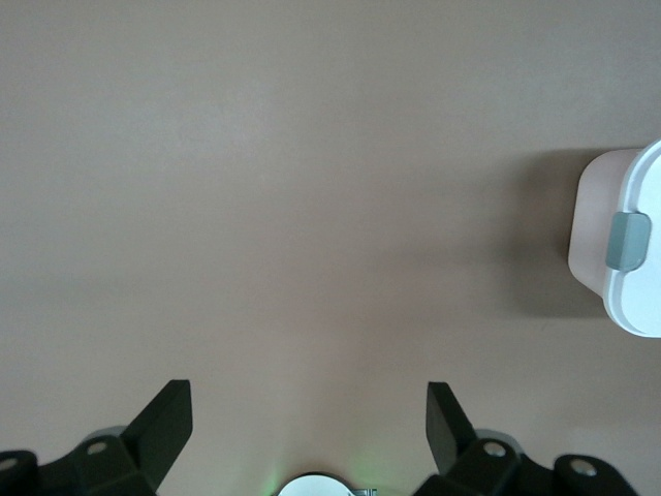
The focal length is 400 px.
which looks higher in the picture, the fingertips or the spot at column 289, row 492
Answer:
The fingertips.
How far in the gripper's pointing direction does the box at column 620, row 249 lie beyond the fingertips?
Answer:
27.9 centimeters.
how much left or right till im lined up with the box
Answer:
Right by 32.6 centimeters.
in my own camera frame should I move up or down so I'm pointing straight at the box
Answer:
Up.
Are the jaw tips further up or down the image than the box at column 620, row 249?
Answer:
Down.
